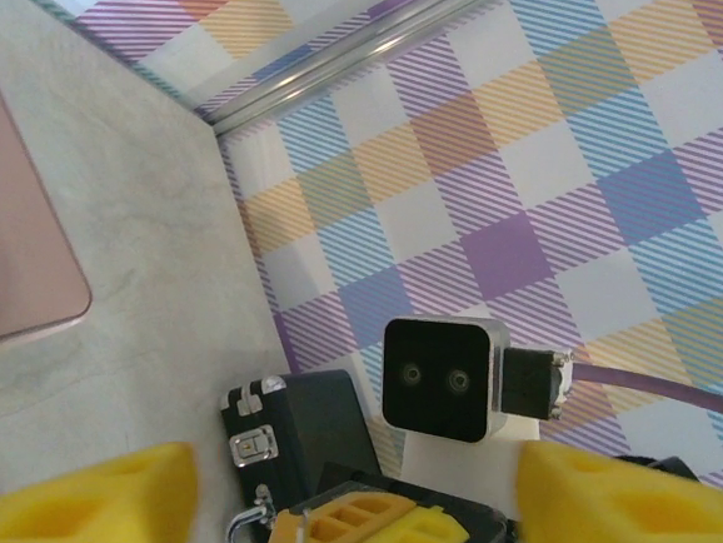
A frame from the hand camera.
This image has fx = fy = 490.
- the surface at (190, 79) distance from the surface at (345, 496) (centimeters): 62
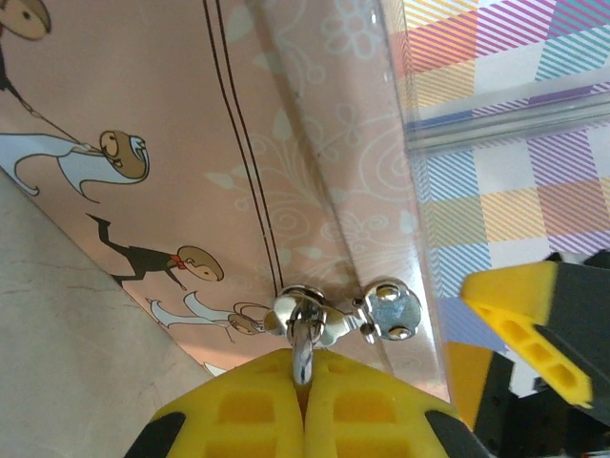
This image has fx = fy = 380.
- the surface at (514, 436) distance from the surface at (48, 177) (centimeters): 26
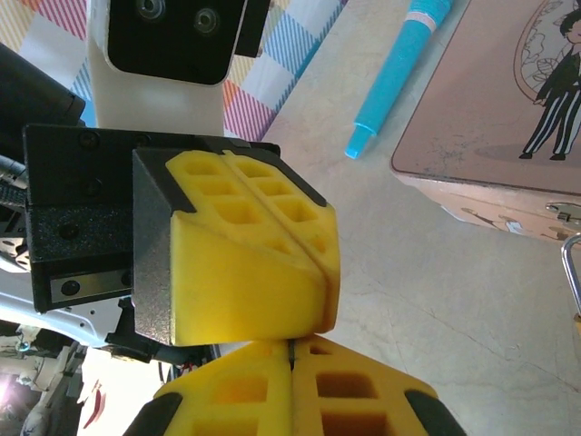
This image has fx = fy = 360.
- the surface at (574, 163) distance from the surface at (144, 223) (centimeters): 19
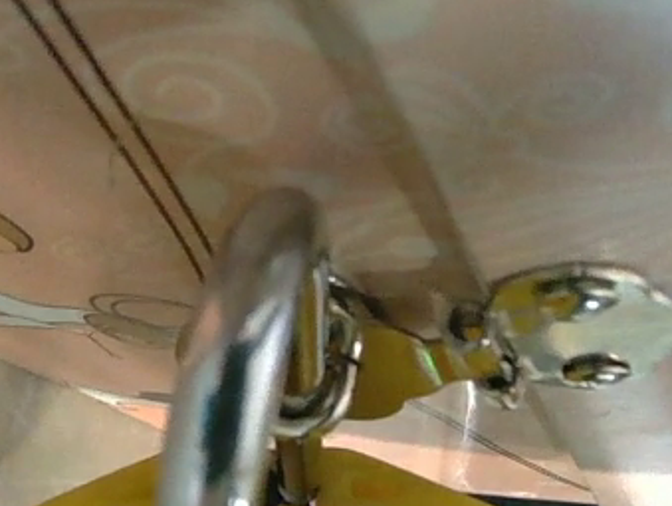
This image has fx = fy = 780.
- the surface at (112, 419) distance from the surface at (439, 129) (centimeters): 10
